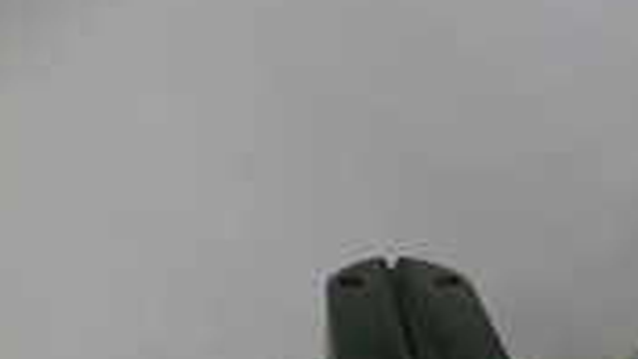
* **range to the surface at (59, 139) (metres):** 0.212
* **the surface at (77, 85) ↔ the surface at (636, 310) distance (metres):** 0.154
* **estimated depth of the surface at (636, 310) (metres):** 0.178
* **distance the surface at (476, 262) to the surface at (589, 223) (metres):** 0.029
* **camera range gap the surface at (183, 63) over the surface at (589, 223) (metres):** 0.030
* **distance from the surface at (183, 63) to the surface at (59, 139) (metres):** 0.039
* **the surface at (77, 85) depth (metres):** 0.218
